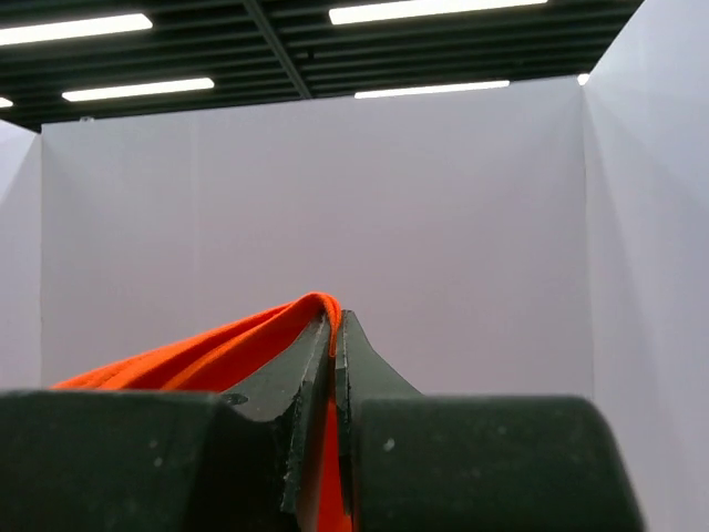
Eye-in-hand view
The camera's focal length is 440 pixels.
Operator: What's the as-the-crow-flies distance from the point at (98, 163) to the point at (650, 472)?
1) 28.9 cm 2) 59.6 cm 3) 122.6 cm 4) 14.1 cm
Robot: 3)
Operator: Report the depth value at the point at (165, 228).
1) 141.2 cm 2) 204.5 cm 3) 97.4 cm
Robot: 3)
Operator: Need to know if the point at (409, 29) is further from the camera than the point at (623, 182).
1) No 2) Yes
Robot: 2)
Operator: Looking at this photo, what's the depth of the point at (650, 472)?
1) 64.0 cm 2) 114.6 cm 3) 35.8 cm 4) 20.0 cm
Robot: 1)
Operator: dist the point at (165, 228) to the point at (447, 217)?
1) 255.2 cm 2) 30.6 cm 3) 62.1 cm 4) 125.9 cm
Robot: 3)
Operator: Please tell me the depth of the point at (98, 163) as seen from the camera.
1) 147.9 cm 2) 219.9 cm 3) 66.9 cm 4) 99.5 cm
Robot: 4)
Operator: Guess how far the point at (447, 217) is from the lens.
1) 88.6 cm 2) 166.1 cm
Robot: 1)
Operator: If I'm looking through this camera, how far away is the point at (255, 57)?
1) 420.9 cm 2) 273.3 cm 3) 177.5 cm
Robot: 2)
